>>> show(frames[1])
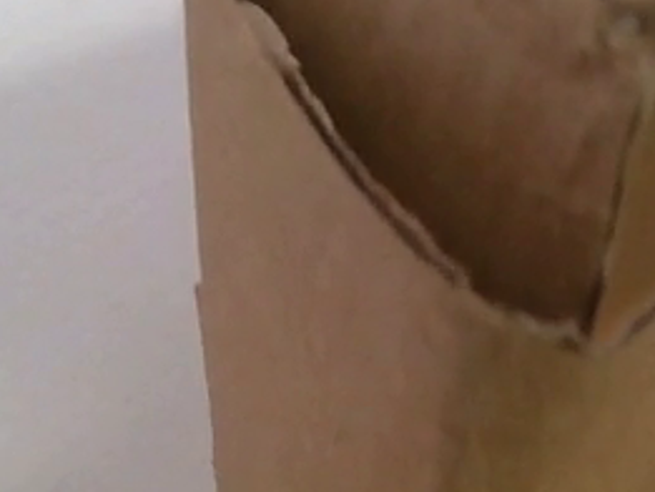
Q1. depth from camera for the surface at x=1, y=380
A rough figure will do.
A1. Somewhere near 0.15 m.

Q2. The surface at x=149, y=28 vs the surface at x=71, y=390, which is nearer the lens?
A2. Should be the surface at x=71, y=390.

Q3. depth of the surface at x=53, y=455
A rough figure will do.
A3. 0.14 m from the camera.

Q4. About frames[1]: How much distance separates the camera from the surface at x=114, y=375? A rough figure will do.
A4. Maybe 0.15 m.

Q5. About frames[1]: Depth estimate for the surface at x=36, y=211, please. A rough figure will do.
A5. It's about 0.17 m away.

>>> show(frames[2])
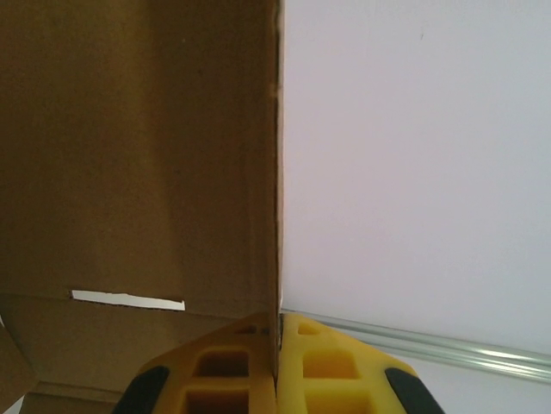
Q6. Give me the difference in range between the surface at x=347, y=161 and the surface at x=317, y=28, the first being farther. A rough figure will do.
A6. About 0.08 m further away.

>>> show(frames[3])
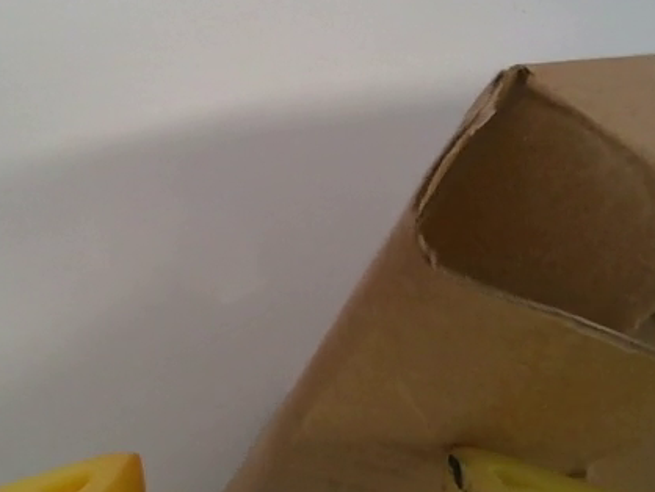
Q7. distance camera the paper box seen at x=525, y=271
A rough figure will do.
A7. Around 0.09 m.

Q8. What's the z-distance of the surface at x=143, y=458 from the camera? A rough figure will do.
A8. Approximately 0.14 m.

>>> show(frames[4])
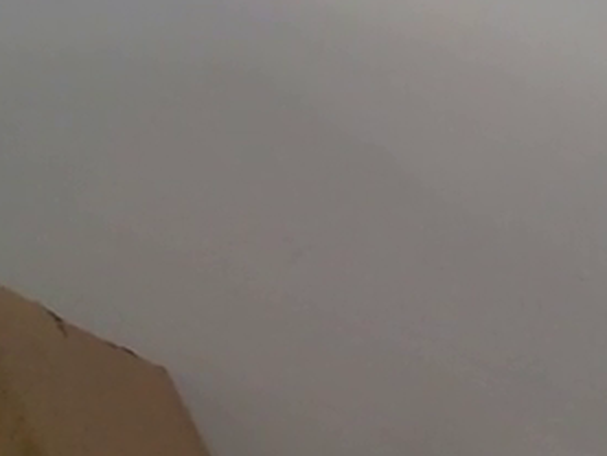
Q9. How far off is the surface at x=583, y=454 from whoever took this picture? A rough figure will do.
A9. The surface at x=583, y=454 sits about 0.19 m away.

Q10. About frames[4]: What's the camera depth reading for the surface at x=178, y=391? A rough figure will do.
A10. I'd say 0.20 m.

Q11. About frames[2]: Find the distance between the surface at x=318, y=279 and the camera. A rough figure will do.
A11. The surface at x=318, y=279 sits about 0.62 m away.

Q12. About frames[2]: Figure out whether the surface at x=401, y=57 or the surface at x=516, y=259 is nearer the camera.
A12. That would be the surface at x=401, y=57.

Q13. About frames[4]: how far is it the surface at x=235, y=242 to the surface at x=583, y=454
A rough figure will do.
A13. ~0.10 m

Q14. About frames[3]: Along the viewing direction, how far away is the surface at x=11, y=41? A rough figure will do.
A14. Roughly 0.19 m from the viewpoint.

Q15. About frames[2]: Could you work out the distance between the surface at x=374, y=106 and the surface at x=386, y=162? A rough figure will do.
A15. roughly 0.08 m

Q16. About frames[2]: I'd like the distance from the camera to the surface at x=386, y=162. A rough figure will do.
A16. That's 0.47 m.

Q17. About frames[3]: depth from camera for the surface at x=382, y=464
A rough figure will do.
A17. Roughly 0.10 m from the viewpoint.

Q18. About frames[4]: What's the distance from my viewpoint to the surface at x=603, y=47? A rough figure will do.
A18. That's 0.22 m.

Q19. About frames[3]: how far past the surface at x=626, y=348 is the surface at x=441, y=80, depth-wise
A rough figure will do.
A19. Close to 0.20 m.

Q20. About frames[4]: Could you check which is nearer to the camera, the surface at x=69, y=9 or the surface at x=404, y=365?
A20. the surface at x=404, y=365

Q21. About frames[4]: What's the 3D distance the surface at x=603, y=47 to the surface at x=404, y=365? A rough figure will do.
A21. They're about 0.10 m apart.

